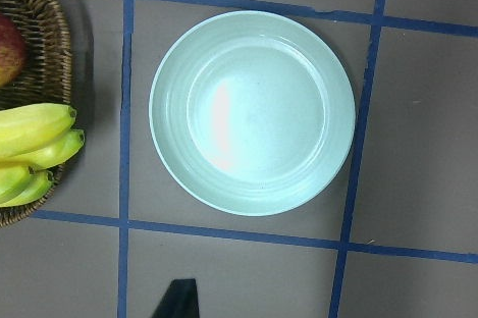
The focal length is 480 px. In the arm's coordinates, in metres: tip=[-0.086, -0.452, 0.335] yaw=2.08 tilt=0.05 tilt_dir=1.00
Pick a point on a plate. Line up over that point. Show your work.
Plate: pixel (252, 105)
Where the gripper would land: (318, 130)
Gap right in the image ≈ -0.065 m
Gap up in the image ≈ 0.026 m
Image right, in the arm's axes = (cos(yaw), sin(yaw)) = (cos(2.08), sin(2.08)) = (-0.487, 0.873)
Image up, in the arm's axes = (-sin(yaw), cos(yaw)) = (-0.873, -0.487)
Move = gap right × image right + gap up × image up = -0.065 × (-0.487, 0.873) + 0.026 × (-0.873, -0.487) = (0.009, -0.069) m
Target = tip + move = (-0.086, -0.452) + (0.009, -0.069) = (-0.077, -0.521) m
Length of the move = √(0.009² + (-0.069)²) = 0.070 m
Already lined up (within 0.02 m)? 0.070 ≥ 0.02, so no
